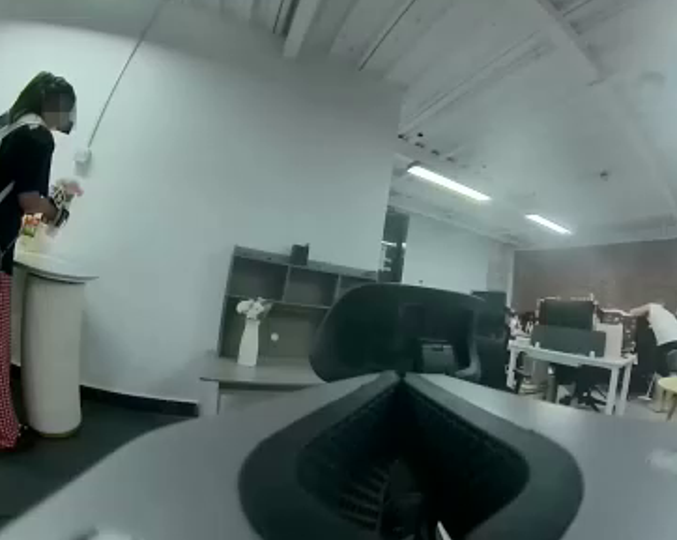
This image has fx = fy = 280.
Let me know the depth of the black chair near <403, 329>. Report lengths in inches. That's 18.6 in.
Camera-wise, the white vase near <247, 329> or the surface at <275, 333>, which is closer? Should be the white vase near <247, 329>.
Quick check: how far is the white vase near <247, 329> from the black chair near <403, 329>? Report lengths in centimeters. It's about 120.2 cm.
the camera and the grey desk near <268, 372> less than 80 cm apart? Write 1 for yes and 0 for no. 0
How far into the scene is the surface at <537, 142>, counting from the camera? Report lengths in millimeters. The depth is 2353 mm.
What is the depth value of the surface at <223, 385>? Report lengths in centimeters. About 124.7 cm from the camera.
